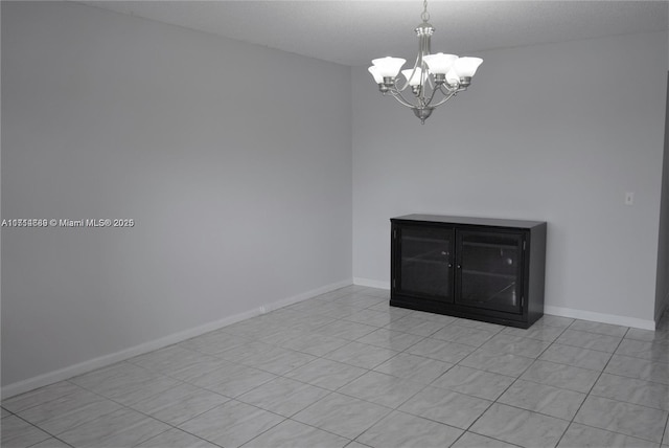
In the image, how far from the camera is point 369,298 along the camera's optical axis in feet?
17.3

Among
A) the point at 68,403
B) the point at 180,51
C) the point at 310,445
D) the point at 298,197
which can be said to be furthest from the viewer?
the point at 298,197

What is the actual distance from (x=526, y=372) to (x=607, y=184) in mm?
1827

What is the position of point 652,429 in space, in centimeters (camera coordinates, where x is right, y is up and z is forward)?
(161, -104, 268)

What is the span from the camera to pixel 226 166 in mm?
4293

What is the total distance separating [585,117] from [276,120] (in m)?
2.60

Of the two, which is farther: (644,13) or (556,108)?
(556,108)

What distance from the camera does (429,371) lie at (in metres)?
3.45

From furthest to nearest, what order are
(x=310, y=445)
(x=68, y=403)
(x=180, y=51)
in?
(x=180, y=51), (x=68, y=403), (x=310, y=445)

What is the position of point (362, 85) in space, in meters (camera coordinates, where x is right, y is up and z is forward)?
(0.29, 1.44, 5.52)

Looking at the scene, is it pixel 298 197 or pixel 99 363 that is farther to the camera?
pixel 298 197

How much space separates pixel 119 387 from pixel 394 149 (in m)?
3.37

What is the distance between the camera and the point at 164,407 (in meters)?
2.97

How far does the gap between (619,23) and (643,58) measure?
502 mm

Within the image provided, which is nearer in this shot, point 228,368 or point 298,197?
point 228,368

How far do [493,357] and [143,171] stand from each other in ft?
9.07

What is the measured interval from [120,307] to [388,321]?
2.13m

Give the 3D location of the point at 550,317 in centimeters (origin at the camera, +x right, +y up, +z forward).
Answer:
(187, -81, 459)

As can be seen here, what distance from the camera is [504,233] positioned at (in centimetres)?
431

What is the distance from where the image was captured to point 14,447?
101 inches

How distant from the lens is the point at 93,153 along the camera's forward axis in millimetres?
3406

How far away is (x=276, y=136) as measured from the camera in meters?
4.74

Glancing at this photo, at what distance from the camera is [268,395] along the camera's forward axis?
3.12 m
